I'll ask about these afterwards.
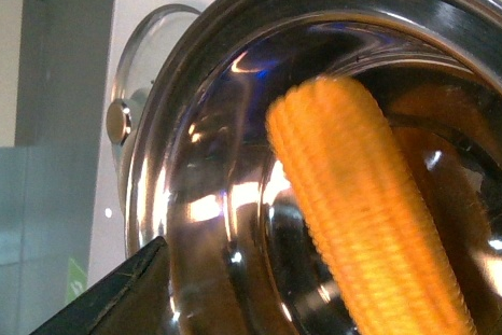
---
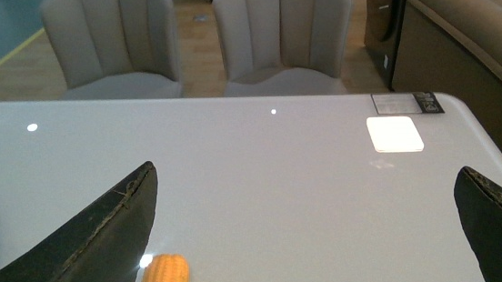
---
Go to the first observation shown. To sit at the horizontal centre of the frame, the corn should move left.
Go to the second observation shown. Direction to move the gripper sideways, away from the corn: right.
